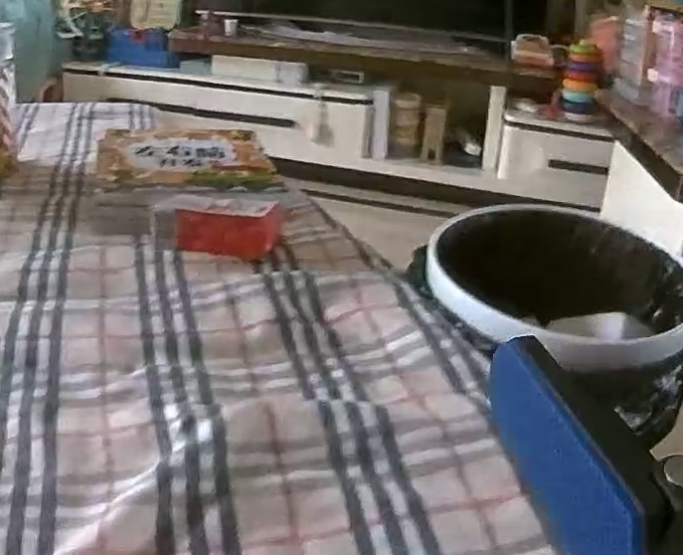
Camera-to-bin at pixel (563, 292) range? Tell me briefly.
49.8 cm.

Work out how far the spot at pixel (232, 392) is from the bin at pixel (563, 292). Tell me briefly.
That's roughly 31.1 cm.

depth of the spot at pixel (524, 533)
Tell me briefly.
The spot at pixel (524, 533) sits about 23.9 cm away.

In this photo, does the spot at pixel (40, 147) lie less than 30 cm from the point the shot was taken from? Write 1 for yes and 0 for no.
0

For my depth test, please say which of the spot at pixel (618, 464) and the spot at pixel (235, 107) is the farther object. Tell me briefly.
The spot at pixel (235, 107) is deeper.

